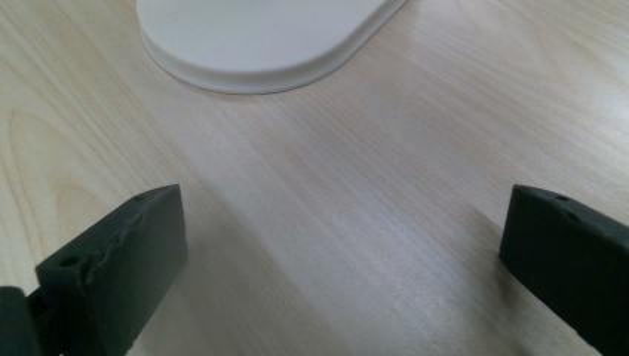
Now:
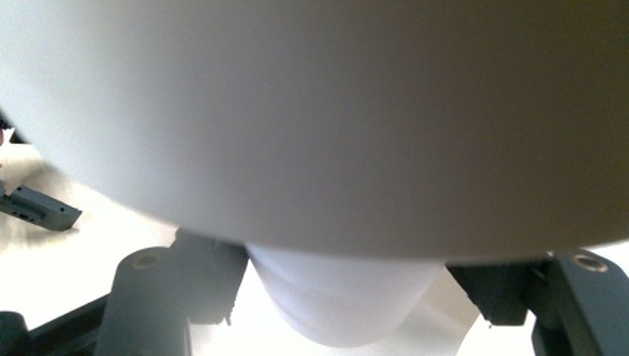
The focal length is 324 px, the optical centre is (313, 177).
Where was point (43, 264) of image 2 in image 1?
out of view
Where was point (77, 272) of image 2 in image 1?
out of view
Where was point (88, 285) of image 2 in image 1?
out of view
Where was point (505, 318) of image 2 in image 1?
out of view
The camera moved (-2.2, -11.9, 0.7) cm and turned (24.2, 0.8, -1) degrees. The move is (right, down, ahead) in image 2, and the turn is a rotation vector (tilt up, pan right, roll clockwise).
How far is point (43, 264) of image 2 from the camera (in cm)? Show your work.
In image 1: out of view, so can't triangulate
Depth by eye ≈ 21.5 cm
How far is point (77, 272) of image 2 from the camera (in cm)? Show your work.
In image 1: out of view, so can't triangulate
Depth by eye ≈ 21.2 cm
